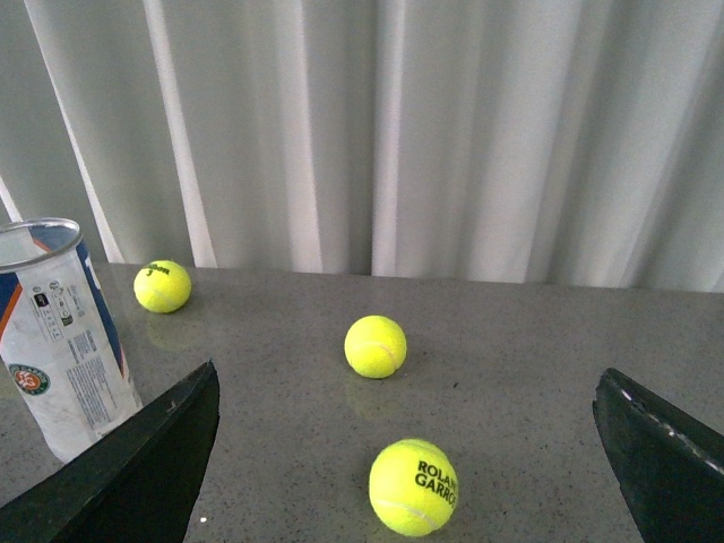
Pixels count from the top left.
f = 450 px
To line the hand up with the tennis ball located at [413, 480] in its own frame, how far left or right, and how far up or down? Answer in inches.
right: 1.1 in; down: 8.5 in
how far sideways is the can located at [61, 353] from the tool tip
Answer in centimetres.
left: 22.5 cm
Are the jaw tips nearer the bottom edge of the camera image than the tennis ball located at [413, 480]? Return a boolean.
false
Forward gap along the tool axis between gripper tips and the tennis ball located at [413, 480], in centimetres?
12.9 cm
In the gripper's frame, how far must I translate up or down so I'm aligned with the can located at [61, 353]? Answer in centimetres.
down: 13.9 cm
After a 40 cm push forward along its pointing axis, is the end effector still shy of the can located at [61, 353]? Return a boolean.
false
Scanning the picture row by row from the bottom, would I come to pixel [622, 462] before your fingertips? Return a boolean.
true
